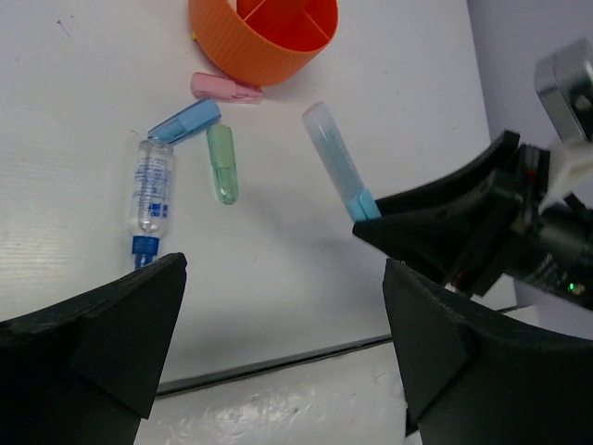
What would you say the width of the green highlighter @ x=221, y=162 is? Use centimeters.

Around 2.6cm, I'd say.

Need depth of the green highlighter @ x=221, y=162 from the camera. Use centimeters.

It's roughly 38.7cm from the lens.

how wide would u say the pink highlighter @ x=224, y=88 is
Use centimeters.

Maybe 2.6cm.

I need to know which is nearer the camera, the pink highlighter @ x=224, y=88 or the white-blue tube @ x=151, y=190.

Looks like the white-blue tube.

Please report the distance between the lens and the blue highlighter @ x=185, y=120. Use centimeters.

The blue highlighter @ x=185, y=120 sits about 37.2cm away.

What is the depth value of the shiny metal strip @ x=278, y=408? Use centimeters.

Approximately 38.4cm.

